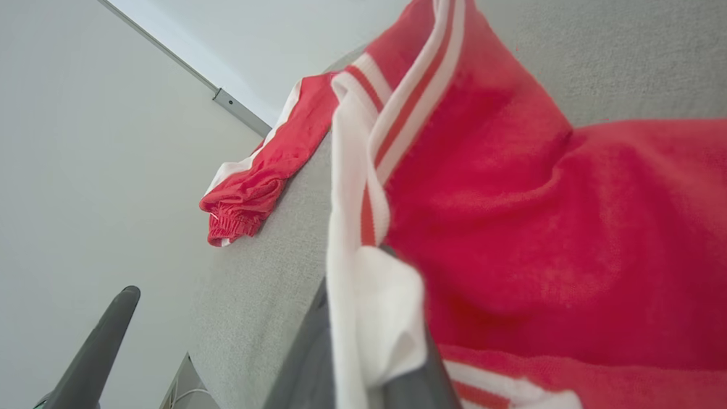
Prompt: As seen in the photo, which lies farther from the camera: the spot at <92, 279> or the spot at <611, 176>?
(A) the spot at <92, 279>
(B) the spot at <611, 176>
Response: A

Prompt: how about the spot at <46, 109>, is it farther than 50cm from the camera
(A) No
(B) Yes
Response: B

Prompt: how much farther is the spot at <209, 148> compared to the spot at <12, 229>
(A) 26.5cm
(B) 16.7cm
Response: A

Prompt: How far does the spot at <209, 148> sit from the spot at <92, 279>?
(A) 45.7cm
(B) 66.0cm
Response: A

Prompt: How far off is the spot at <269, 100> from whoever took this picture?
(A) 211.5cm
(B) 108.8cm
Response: B

